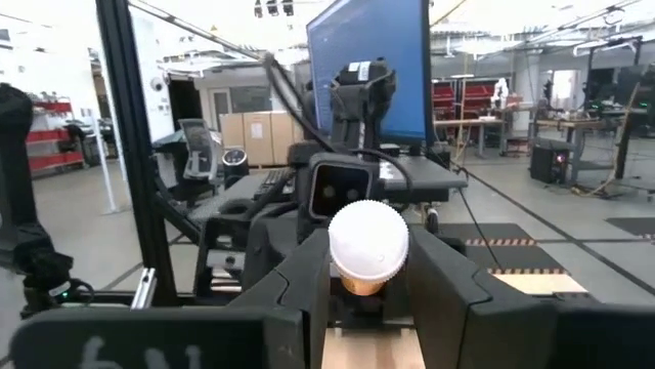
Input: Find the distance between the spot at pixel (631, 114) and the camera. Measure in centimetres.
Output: 369.6
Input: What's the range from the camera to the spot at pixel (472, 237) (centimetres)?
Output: 289.4
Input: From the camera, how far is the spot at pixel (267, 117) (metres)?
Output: 5.089
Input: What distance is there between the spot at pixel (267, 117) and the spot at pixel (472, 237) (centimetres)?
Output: 346.2
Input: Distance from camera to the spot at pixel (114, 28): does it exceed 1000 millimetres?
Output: No
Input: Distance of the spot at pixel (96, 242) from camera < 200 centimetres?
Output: No
